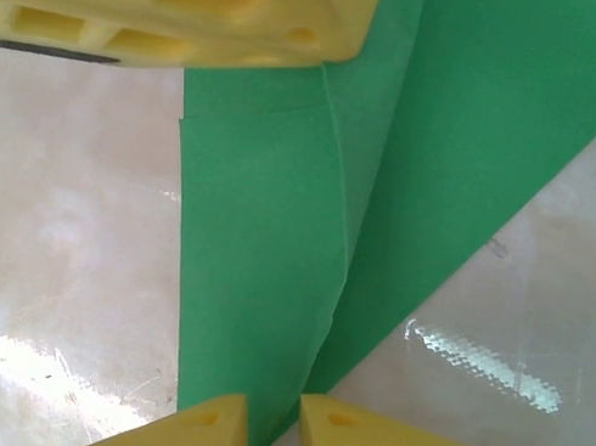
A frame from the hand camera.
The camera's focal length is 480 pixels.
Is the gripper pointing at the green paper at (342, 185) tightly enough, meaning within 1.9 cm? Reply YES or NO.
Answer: NO
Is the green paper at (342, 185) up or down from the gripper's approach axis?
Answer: Shift up.
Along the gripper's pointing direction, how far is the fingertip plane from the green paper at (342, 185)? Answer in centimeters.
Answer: 3.0 cm from the fingertips.
